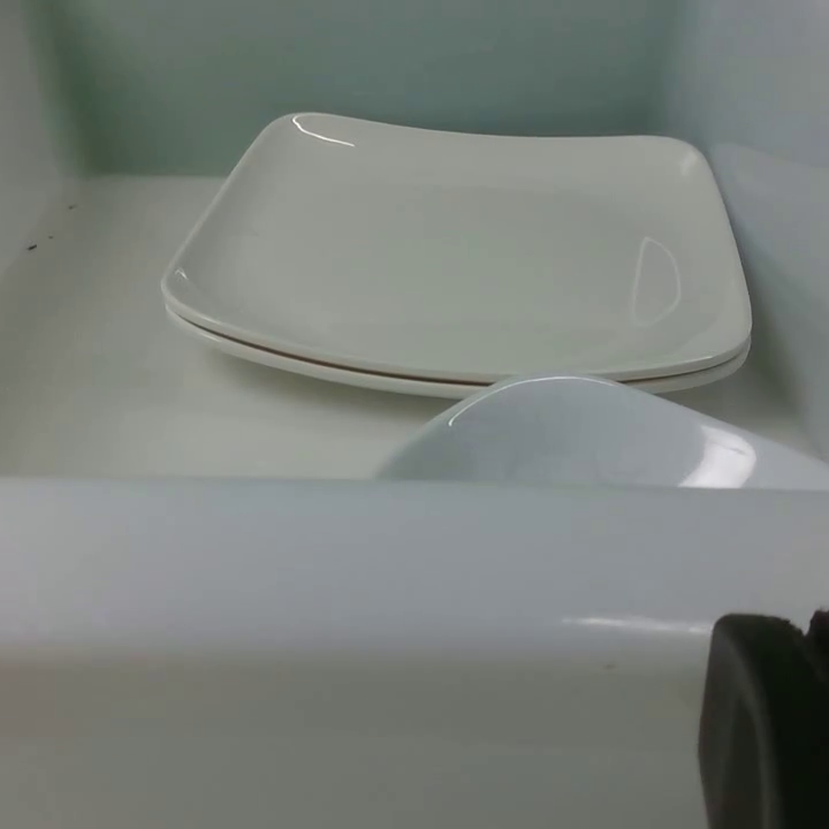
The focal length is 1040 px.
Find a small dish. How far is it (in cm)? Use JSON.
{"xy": [548, 430], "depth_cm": 32.5}
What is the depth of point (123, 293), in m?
0.471
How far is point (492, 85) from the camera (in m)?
0.556
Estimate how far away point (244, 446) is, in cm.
37.8
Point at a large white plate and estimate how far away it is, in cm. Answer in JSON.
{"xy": [430, 255], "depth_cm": 47.6}
